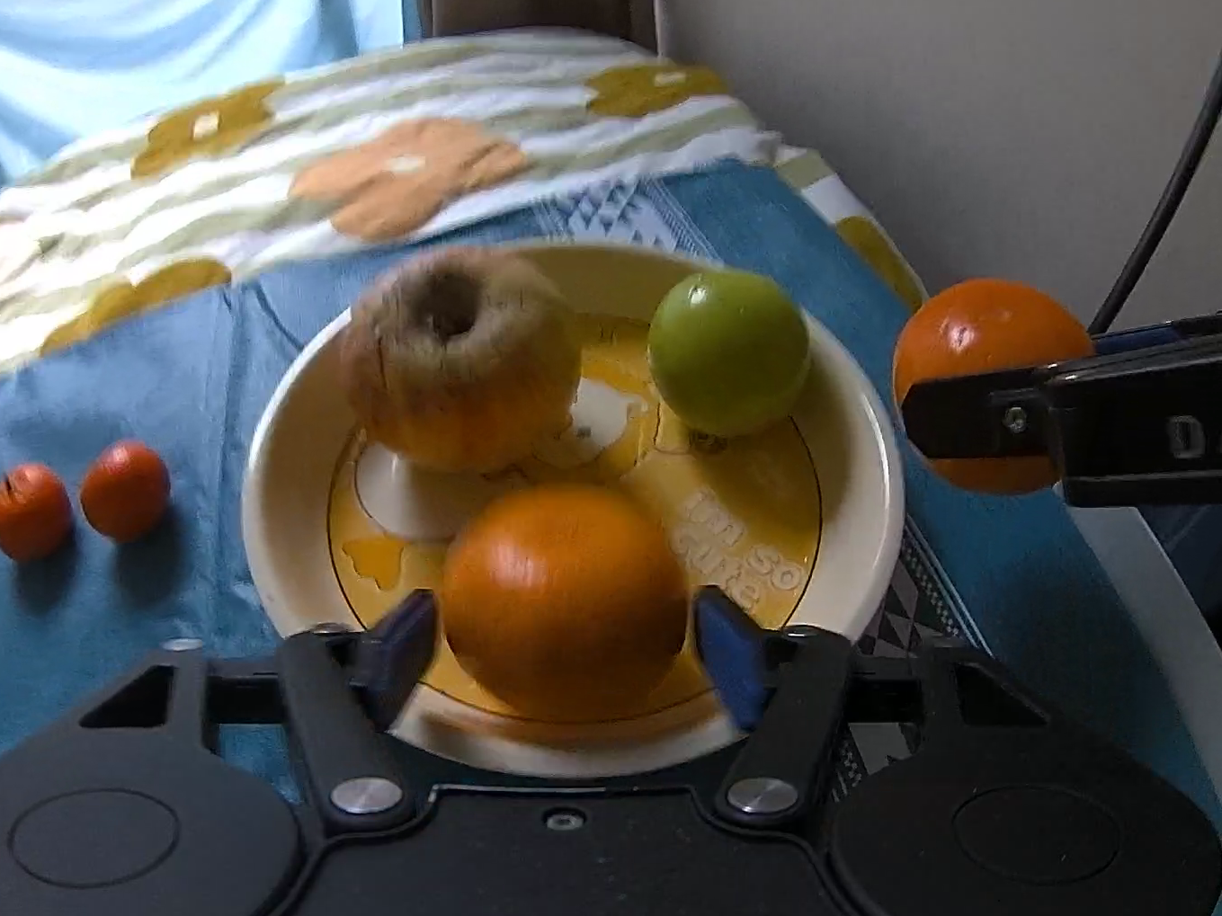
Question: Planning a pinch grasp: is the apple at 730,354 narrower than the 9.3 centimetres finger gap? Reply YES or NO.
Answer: YES

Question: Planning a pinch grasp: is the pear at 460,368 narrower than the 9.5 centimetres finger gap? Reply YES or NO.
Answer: YES

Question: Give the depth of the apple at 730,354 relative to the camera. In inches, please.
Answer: 8.0 inches

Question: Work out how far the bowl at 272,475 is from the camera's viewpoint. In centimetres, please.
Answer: 19.4 centimetres

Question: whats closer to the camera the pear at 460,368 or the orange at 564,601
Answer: the orange

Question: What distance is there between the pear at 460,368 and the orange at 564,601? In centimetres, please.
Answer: 7.9 centimetres

